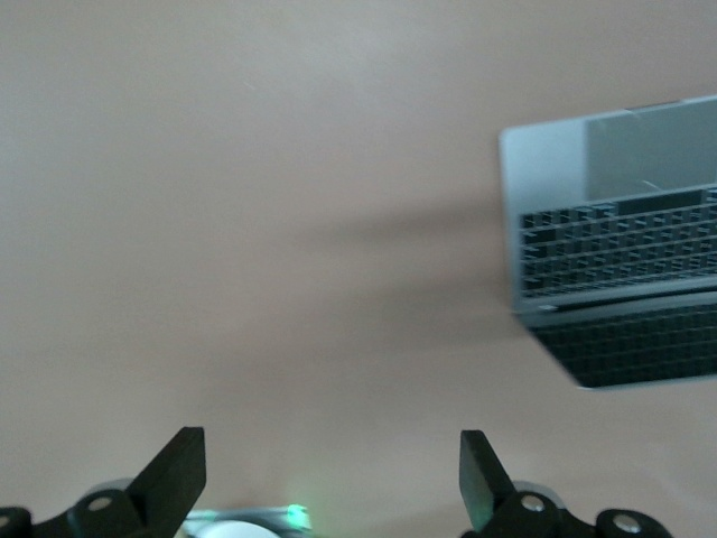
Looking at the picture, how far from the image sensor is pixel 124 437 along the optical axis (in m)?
0.611

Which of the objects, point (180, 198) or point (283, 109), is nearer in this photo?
point (283, 109)

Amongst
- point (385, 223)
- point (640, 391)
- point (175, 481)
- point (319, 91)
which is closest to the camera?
point (175, 481)

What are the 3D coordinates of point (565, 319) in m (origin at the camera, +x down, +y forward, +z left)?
(0.054, 0.507, -0.238)

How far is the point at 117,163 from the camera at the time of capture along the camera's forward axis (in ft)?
1.581

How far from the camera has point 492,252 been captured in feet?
1.610

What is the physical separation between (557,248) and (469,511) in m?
0.403

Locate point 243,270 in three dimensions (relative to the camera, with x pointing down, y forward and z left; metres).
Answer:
(-0.004, 0.516, 0.141)

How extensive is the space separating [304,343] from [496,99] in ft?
1.159

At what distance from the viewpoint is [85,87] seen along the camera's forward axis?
17.99 inches

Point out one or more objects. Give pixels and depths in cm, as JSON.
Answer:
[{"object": "laptop", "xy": [617, 269], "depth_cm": 48.4}]

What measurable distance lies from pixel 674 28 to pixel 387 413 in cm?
51.8

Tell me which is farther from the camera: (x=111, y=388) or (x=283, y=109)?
(x=111, y=388)

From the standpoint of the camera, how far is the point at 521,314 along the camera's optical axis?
0.510 meters

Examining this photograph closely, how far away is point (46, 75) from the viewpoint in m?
0.455

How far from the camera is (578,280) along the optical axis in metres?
0.491

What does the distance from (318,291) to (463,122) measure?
0.812 feet

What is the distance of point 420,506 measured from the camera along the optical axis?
2.029 ft
